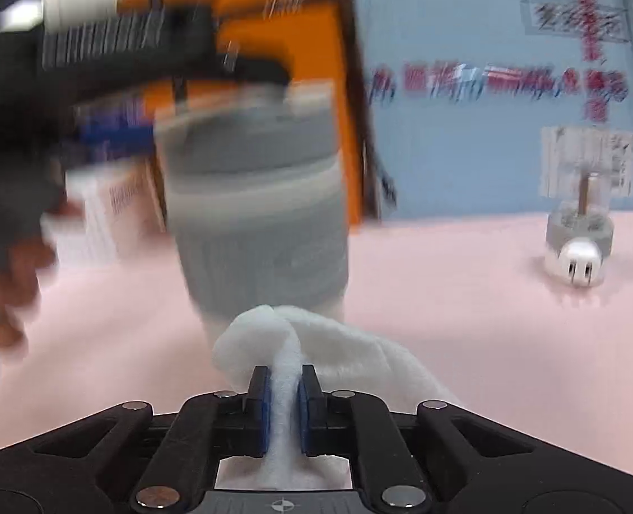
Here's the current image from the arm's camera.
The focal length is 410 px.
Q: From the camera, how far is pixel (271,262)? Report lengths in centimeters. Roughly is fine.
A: 16 cm from the camera.
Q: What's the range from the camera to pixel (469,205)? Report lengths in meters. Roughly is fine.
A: 0.41 m from the camera.
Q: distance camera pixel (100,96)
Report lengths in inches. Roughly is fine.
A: Estimated at 4 in.
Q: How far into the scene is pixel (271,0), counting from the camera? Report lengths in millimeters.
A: The camera is 322 mm from pixel (271,0).
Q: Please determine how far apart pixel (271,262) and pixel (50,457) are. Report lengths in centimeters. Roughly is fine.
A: 11 cm
